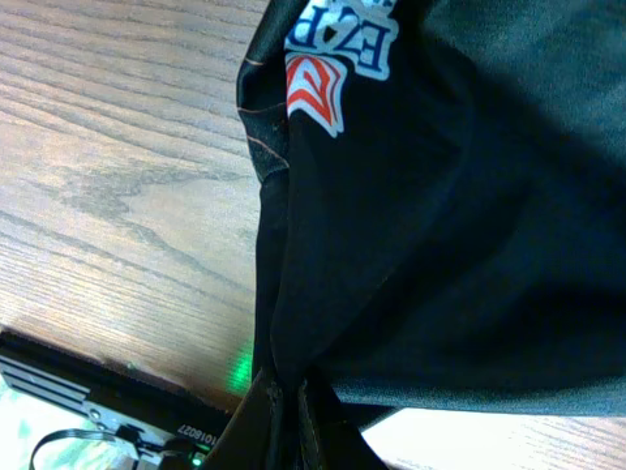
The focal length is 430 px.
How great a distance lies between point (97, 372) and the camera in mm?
321

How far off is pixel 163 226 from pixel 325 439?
0.170m

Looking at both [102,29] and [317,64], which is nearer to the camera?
[317,64]

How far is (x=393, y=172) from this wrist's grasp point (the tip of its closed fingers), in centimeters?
7.8

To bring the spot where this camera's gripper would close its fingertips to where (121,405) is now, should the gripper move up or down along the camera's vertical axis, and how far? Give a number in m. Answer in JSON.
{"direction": "down", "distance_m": 0.091}

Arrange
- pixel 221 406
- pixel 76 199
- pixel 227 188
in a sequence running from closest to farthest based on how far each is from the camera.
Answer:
pixel 227 188, pixel 76 199, pixel 221 406

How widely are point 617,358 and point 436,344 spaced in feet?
0.213

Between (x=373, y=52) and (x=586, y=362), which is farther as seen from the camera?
(x=586, y=362)

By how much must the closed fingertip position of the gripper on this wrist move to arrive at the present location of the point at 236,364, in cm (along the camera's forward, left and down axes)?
(17.0, 4.3, 4.8)

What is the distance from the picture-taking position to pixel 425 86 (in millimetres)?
134

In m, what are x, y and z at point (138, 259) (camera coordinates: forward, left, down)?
(0.230, 0.097, 0.013)

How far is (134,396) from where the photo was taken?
1.011 ft

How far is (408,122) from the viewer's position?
0.138m

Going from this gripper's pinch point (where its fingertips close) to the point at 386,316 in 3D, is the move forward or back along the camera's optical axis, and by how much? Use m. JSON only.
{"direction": "forward", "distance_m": 0.056}

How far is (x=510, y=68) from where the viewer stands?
0.125 metres

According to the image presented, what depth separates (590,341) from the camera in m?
0.157

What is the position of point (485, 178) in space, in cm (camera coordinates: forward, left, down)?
(14.3, -5.7, -1.9)

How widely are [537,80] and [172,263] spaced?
0.181m

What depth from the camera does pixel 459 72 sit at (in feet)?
0.420

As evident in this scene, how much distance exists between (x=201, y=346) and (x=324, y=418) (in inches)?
8.46

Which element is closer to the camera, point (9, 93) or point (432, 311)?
point (432, 311)

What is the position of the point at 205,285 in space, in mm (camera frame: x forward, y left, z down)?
(227, 58, 27)

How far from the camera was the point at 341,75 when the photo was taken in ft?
0.432

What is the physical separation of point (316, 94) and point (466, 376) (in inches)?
4.49

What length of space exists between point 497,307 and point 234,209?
11.4 cm

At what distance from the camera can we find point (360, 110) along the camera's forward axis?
0.445 feet

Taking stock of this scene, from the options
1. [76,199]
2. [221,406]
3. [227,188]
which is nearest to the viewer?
[227,188]
